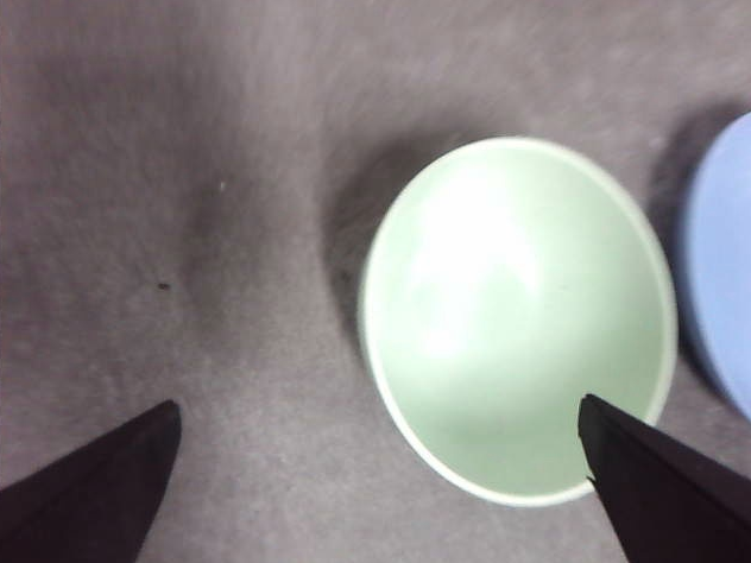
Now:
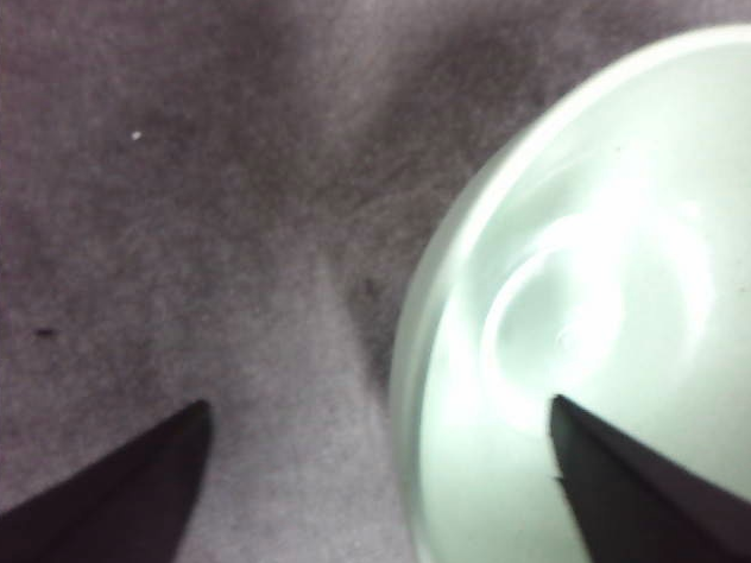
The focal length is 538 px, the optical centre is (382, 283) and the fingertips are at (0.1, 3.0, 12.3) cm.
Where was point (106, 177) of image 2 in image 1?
[205, 206]
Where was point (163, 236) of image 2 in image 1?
[232, 238]
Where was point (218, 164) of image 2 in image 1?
[263, 203]
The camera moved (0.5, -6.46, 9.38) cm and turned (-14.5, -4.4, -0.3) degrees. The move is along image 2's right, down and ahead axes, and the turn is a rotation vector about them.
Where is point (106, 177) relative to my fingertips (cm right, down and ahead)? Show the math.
In image 1: (205, 206)
Lens distortion: small
With the camera's turn undone = (205, 206) rotated by (14.5, 4.4, 0.3) degrees = (240, 61)
Shift in x = 240 - 106 = 134 px
Pixels from centre = 240 - 382 = -142 px
Depth = (focal length * move right - pixels from centre * move ahead) / shift = (538 * 0.5 - (-142) * 9.38) / 134 = (269 - (-1331.96)) / 134 = 1600.96 / 134 = 11.9 cm
Right of the camera = (x - centre x) * depth / focal length = (106 - 382) * 11.9 / 538 = -6.1 cm
Down from the camera = (y - centre y) * depth / focal length = (177 - 283) * 11.9 / 538 = -2.3 cm
Offset = (right, down, depth) - fingertips = (-6.1, -2.3, 11.9) - (0.1, 3.0, 12.3) = (-6.2, -5.3, -0.4) cm
If I closed now, would that point be between the fingertips? no
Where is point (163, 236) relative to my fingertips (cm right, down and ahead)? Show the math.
In image 1: (232, 238)
Lens distortion: small
With the camera's turn undone = (232, 238) rotated by (14.5, 4.4, 0.3) degrees = (270, 96)
Shift in y = 96 - 236 = -140 px
Pixels from centre = 96 - 283 = -187 px
Depth = (focal length * move down - pixels from centre * move ahead) / shift = (538 * (-6.46) - (-187) * 9.38) / (-140) = (-3475.48 - (-1754.06)) / (-140) = -1721.42 / (-140) = 12.3 cm
Right of the camera = (x - centre x) * depth / focal length = (163 - 382) * 12.3 / 538 = -5.0 cm
Down from the camera = (y - centre y) * depth / focal length = (236 - 283) * 12.3 / 538 = -1.1 cm
Offset = (right, down, depth) - fingertips = (-5.0, -1.1, 12.3) - (0.1, 3.0, 12.3) = (-5.1, -4.1, 0.0) cm
If I closed now, would that point be between the fingertips? no
